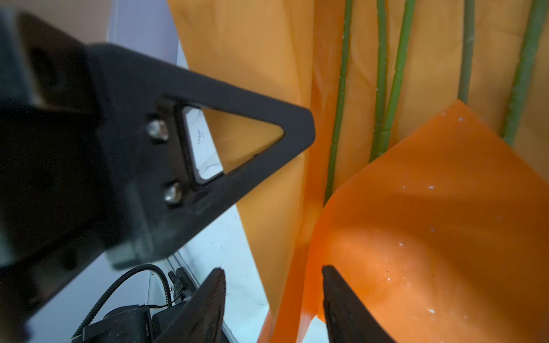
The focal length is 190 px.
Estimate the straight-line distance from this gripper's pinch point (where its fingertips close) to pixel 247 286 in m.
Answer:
0.18

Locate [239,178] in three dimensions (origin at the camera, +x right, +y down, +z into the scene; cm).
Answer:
(-1.2, 0.4, 7.5)

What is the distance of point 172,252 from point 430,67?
0.16 m

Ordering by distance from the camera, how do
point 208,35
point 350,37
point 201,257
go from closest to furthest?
point 208,35, point 350,37, point 201,257

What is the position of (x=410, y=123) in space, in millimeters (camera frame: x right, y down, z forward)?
(90, -26, 125)

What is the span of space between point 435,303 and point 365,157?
0.09 m

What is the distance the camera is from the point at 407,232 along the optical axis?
0.12m

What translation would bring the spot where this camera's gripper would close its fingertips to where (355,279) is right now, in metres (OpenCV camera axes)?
(0.062, 0.026, 0.045)

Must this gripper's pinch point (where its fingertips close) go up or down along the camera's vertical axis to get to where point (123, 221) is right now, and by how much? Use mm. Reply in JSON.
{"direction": "up", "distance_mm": 35}

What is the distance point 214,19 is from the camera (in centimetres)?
7.9

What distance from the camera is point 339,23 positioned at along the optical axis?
16.1cm

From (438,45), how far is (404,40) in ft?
0.07

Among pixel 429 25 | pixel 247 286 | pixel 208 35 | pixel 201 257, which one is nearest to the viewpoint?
pixel 208 35

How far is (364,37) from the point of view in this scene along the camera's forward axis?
147 mm

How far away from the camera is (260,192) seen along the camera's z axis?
0.282 feet

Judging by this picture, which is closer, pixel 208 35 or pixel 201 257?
pixel 208 35

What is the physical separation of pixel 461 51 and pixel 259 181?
0.13 meters

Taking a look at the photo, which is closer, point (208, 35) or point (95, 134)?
point (95, 134)

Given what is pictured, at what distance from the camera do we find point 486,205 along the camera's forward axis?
0.10 meters

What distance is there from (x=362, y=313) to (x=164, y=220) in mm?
71

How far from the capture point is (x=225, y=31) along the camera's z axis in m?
0.08

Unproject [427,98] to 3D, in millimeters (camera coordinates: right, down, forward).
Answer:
(96, -39, 119)

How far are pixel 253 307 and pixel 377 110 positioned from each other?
0.24 m

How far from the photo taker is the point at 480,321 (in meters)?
0.10

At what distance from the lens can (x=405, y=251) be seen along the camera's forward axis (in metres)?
0.12

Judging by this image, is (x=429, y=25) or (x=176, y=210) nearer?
(x=176, y=210)

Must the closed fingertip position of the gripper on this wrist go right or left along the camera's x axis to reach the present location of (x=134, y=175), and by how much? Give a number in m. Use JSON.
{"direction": "left", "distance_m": 0.039}
